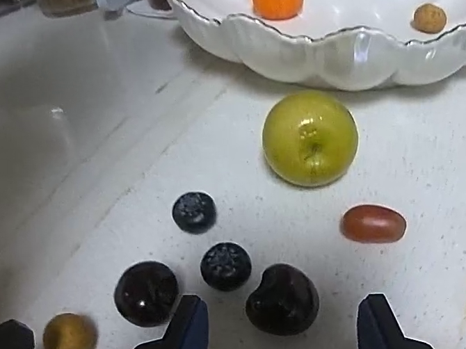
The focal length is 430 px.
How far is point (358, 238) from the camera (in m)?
0.197
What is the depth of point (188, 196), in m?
0.210
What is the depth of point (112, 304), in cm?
18.3
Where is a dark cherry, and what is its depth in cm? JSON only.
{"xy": [282, 299], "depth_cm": 16.0}
